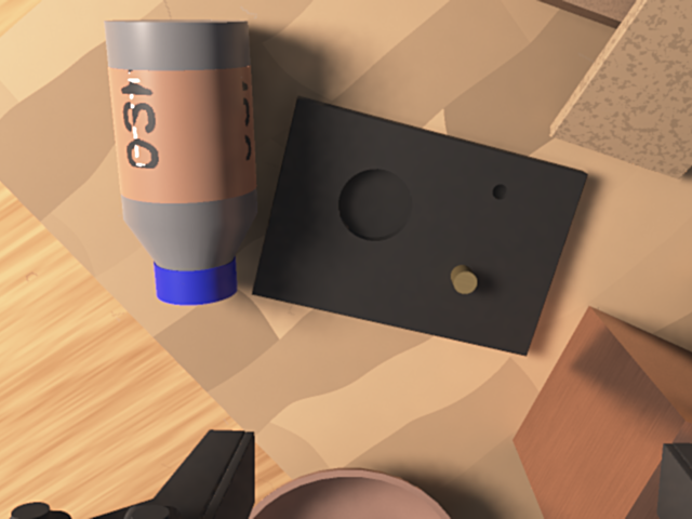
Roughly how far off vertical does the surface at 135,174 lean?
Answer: 54°
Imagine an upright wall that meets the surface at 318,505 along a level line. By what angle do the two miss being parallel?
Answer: 90°
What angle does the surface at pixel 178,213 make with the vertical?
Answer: 89°
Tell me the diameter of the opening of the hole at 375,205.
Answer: 3 centimeters
